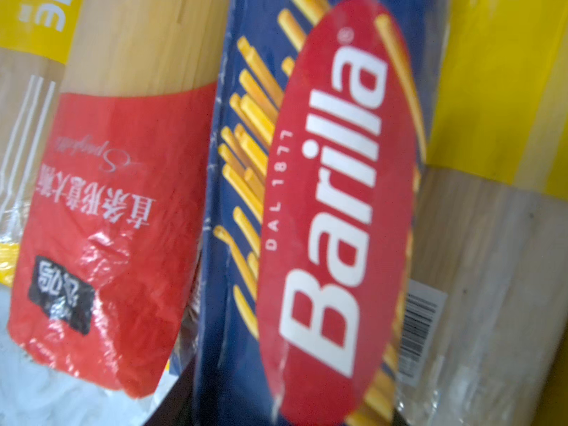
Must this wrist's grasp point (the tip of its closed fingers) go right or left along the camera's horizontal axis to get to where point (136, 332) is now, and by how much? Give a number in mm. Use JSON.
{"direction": "left", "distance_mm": 53}

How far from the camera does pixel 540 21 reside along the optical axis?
97 mm

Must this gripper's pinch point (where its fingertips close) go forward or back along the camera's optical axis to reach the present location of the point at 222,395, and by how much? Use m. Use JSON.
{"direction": "back", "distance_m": 0.041}

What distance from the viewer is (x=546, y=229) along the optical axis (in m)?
0.096

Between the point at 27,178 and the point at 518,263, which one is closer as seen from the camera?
the point at 518,263

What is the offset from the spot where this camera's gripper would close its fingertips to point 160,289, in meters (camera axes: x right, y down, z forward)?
(-0.045, -0.021, 0.000)

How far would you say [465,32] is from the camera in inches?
4.07

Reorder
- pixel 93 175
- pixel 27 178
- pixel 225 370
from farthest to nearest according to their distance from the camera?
pixel 27 178, pixel 93 175, pixel 225 370

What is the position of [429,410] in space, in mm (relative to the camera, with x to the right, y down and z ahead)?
(59, 75, 100)

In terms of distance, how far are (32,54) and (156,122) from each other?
4.39 inches

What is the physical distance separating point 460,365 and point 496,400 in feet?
0.061

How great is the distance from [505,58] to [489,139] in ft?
0.102

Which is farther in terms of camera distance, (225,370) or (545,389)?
(545,389)

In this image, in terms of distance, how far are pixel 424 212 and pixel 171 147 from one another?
106mm

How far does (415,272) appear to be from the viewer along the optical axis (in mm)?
101

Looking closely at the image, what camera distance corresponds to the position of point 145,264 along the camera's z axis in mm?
92

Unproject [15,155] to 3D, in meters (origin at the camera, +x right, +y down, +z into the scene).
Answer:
(-0.148, -0.030, 0.125)

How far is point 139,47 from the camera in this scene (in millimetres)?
89

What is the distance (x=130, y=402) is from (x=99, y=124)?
157 millimetres

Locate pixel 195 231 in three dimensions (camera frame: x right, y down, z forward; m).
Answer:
(-0.039, 0.008, 0.103)

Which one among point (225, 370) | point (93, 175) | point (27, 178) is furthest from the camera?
point (27, 178)

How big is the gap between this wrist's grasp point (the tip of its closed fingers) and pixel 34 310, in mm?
99

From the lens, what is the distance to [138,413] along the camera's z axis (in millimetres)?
146

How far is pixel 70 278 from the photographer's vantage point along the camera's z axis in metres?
0.089

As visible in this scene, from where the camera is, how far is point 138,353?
93mm

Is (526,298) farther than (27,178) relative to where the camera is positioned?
No

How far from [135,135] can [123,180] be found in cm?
1.7
